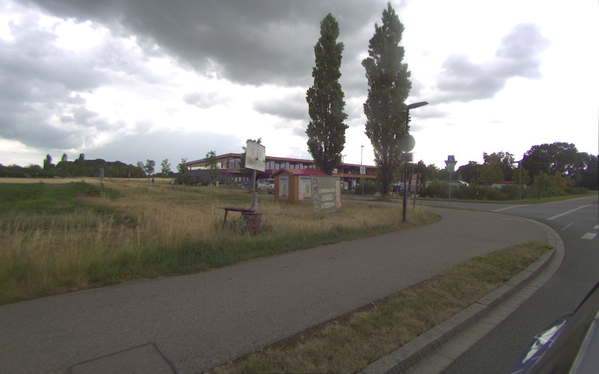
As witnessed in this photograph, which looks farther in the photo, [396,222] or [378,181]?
[378,181]

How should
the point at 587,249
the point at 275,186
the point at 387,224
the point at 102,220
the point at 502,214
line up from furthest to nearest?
the point at 275,186
the point at 502,214
the point at 102,220
the point at 387,224
the point at 587,249

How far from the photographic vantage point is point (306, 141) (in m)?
31.0

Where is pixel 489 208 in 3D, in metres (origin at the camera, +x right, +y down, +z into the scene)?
(12.08, 1.47, 19.31)

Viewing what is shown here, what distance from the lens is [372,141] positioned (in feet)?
80.5

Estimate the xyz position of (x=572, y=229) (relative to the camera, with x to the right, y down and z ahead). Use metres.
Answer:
(9.18, 1.47, 10.24)

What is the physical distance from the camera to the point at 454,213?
1480 cm

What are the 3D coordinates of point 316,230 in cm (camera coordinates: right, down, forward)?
(58, 122, 834)

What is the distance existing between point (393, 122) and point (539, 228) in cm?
1491

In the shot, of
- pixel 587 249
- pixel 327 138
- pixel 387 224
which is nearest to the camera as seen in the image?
pixel 587 249

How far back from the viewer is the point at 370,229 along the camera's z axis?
9254mm

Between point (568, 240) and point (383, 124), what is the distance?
1642 cm

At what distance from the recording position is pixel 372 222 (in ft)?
34.8

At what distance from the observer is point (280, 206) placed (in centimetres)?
2018

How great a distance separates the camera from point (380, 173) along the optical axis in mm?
24718

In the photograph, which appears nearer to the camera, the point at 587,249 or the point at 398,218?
the point at 587,249

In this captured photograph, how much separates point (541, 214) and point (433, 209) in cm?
482

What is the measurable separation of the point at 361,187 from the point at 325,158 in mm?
9745

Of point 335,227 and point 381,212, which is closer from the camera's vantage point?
point 335,227

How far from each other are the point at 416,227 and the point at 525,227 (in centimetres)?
388

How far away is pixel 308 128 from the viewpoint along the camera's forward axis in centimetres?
3115

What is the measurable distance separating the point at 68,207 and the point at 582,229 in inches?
981

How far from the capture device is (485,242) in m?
7.75
